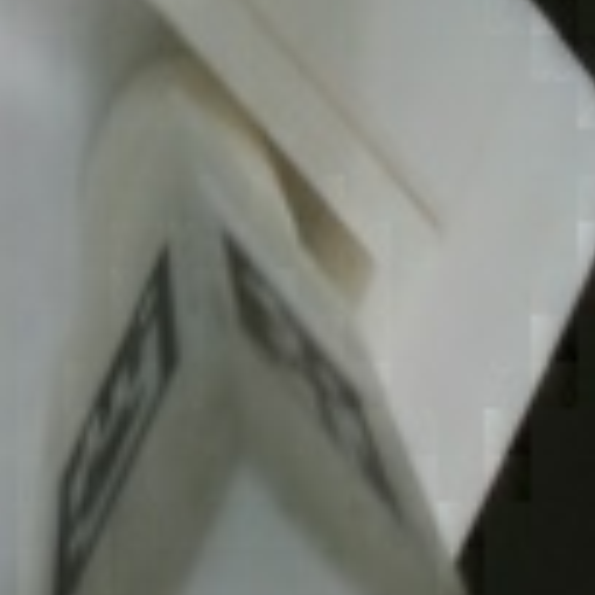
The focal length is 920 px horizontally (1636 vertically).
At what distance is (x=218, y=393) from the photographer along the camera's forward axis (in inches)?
2.77

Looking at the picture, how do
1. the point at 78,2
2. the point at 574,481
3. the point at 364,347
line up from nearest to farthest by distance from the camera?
the point at 364,347 → the point at 78,2 → the point at 574,481

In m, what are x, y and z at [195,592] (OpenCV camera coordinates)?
(-0.007, 0.011, 0.062)

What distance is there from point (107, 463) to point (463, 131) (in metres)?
0.063

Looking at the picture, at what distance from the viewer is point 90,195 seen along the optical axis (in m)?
0.142

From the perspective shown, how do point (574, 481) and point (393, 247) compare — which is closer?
point (393, 247)

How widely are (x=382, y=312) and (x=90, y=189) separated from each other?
4.7 centimetres

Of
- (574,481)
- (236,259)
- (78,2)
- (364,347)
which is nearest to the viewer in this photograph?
(236,259)

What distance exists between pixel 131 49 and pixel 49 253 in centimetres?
2.4

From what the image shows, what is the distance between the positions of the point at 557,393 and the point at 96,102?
89 mm

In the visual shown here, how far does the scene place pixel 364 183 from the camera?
0.429 ft

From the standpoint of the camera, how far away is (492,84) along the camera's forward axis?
13.1 centimetres

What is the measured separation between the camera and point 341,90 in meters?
0.127

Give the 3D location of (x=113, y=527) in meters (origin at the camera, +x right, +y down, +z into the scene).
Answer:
(-0.016, 0.011, 0.080)

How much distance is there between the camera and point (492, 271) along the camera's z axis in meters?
0.137

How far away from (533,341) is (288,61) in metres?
0.043

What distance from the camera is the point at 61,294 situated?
0.152 meters

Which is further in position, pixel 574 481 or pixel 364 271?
pixel 574 481

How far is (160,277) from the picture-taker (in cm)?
9.6

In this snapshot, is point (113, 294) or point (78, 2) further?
point (78, 2)

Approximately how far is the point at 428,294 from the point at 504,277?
0.011m

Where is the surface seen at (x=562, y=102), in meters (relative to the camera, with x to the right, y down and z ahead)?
(0.036, -0.015, 0.133)

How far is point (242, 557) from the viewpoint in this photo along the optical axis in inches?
2.45
